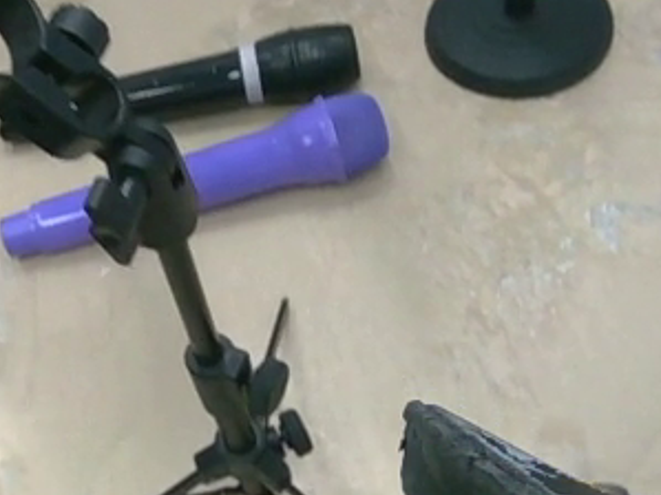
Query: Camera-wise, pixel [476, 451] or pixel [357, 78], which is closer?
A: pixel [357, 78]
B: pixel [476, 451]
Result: B: pixel [476, 451]
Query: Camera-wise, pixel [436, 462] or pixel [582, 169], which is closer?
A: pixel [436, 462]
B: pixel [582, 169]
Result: A: pixel [436, 462]
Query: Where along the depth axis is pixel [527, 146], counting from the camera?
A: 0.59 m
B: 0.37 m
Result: A: 0.59 m
